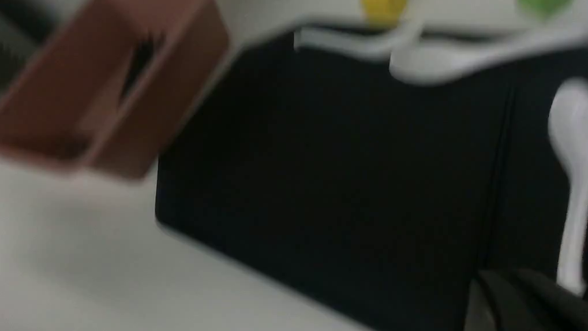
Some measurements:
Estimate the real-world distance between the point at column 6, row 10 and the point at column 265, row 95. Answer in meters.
About 0.844 meters.
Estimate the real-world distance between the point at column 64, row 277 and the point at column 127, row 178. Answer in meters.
About 0.123 meters.
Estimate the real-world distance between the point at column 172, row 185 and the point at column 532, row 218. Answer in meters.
About 0.341 meters.
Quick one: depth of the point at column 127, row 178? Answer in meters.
About 0.553 meters.
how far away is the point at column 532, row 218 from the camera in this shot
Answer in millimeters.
About 362 millimeters.
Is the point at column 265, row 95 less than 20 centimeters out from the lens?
No.
